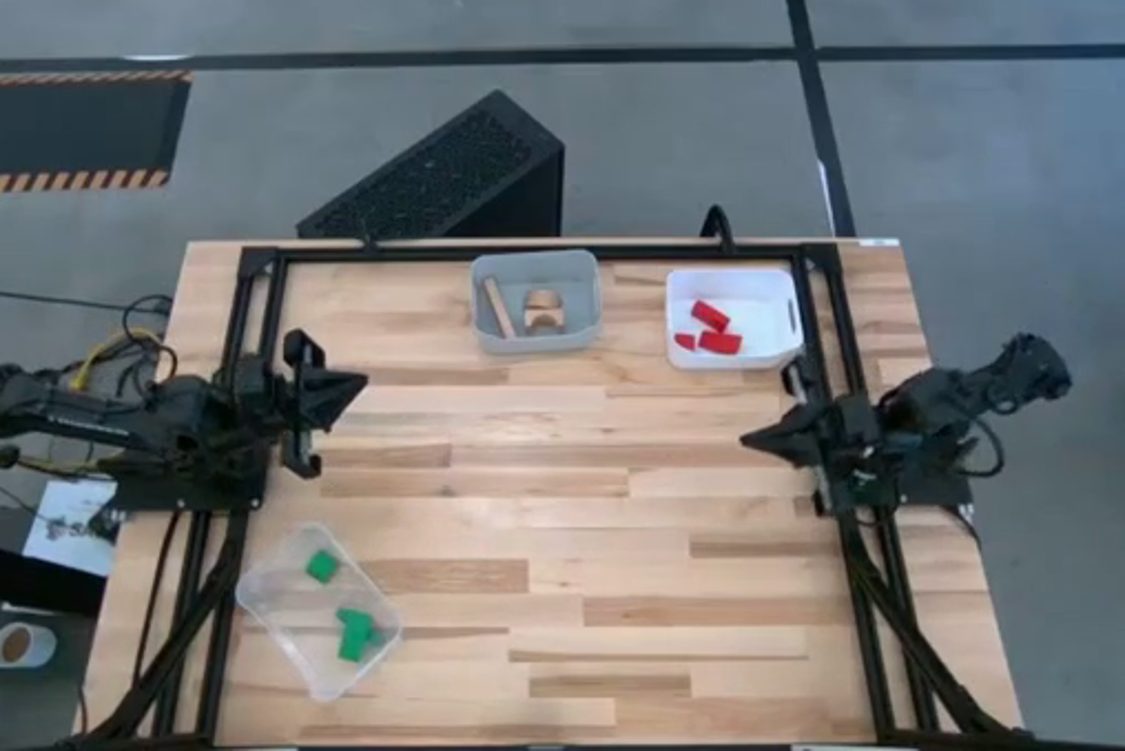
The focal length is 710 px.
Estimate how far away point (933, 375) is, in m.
0.74
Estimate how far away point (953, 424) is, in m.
0.78
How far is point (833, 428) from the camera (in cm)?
78.4
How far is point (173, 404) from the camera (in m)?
0.76
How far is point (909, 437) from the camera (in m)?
0.79
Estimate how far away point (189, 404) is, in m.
0.76
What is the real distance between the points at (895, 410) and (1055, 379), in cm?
30.8
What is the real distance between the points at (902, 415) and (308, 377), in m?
0.66
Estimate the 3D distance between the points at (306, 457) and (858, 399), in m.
0.60
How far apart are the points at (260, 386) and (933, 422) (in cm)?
71.4
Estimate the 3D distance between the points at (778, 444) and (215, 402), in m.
0.63
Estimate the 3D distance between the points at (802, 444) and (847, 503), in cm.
7.6
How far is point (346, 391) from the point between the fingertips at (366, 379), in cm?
2.6
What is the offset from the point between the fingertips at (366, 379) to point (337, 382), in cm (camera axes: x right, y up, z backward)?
-3.3, -0.3, 0.1
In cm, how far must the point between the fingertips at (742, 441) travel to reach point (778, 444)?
3.8
